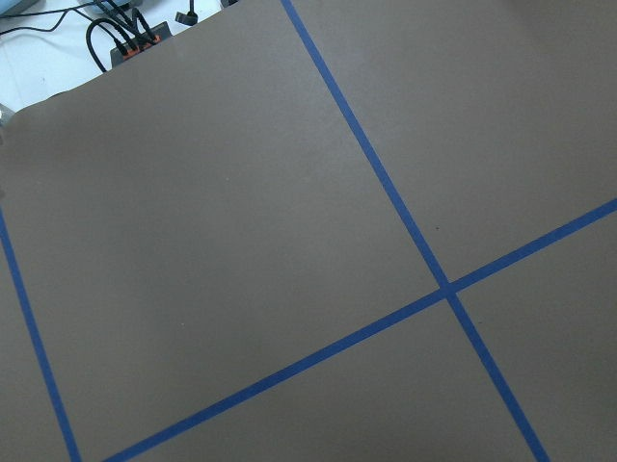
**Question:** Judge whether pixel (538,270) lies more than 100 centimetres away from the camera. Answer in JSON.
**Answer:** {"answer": false}

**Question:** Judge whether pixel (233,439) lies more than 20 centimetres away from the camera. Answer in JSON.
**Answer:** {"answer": true}

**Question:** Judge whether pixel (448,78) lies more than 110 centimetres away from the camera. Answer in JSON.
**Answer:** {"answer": false}

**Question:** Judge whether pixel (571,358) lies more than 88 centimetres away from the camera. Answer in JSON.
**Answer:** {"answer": false}

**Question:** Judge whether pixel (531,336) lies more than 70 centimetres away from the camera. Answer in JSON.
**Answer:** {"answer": false}

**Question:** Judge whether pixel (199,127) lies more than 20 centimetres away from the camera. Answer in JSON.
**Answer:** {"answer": true}

